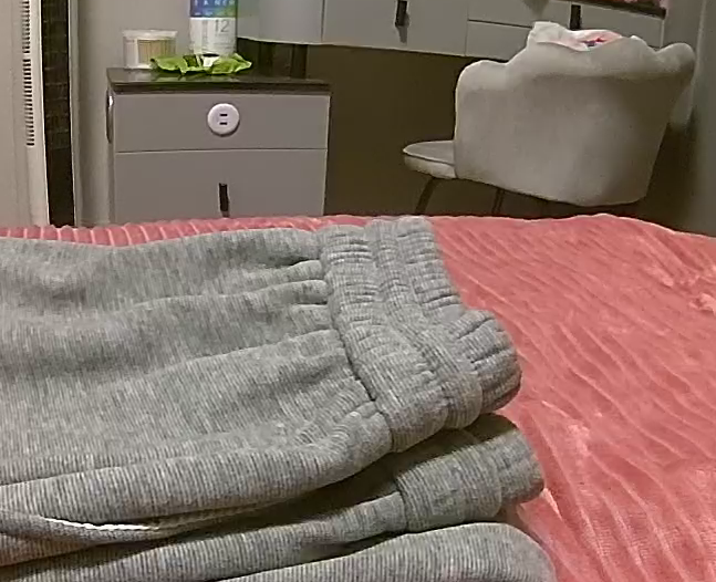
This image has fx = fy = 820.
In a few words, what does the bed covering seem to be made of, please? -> Soft, plush ribbed fabric
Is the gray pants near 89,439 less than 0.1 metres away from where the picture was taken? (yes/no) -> No.
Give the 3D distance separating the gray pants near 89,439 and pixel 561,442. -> 0.208 metres.
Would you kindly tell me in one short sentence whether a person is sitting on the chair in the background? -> No, nobody is sitting on the chair.
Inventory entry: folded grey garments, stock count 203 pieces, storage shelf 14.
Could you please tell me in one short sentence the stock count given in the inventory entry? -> The stock count is 203 pieces.
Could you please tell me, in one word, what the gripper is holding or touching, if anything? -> Nothing
